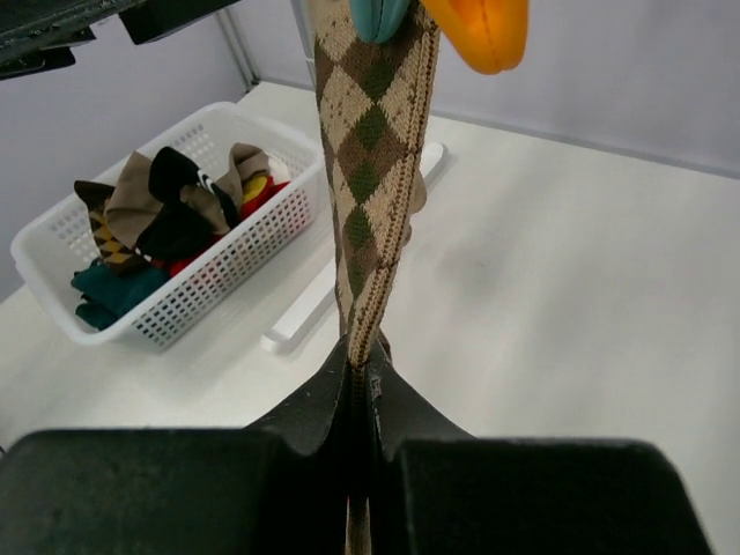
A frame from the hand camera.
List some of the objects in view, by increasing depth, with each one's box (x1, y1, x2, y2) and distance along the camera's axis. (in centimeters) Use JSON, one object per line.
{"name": "white plastic bar", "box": [260, 143, 446, 355], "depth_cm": 50.4}
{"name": "white plastic basket", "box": [12, 103, 324, 349], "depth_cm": 58.9}

